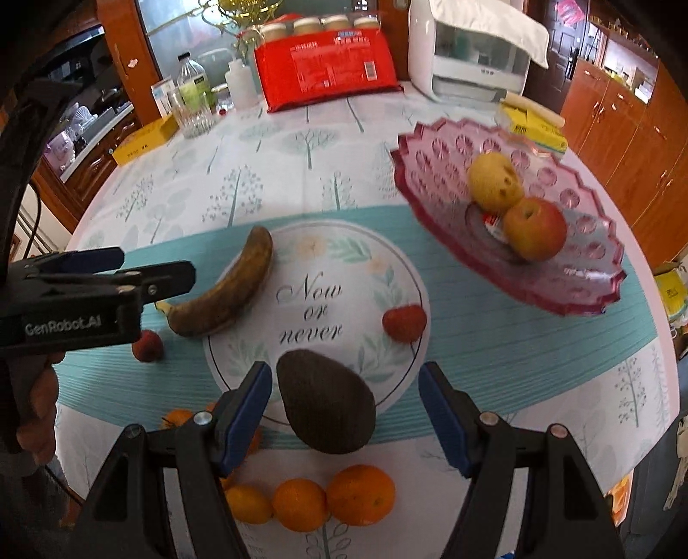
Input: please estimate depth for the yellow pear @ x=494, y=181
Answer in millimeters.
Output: 215 mm
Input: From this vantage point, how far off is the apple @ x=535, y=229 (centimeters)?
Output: 18.6 cm
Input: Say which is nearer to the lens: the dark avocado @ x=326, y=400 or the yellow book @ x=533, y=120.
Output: the dark avocado
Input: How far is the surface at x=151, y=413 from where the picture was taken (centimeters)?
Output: 18.0 cm
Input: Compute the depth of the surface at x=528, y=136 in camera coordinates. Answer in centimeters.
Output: 32.5 cm
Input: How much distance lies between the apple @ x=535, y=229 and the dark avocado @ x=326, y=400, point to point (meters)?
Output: 0.224 m
